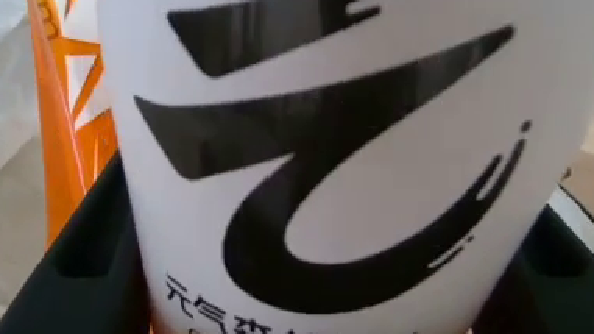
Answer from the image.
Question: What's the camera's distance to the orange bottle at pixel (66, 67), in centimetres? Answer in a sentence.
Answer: Looking through the camera, the orange bottle at pixel (66, 67) is about 11.5 cm away.

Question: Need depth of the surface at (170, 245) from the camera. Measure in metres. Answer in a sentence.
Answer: From where the picture was taken, the surface at (170, 245) is about 0.070 m away.

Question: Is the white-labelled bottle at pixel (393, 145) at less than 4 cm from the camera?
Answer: no

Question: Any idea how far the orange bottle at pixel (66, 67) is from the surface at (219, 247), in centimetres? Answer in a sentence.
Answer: Taking depth into account, the orange bottle at pixel (66, 67) and the surface at (219, 247) are 7.5 cm apart.

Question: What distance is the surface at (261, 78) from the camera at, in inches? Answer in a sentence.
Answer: The depth of the surface at (261, 78) is 2.1 in.

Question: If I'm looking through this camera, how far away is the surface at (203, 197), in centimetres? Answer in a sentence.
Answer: The estimated depth of the surface at (203, 197) from the camera is 6.2 cm.

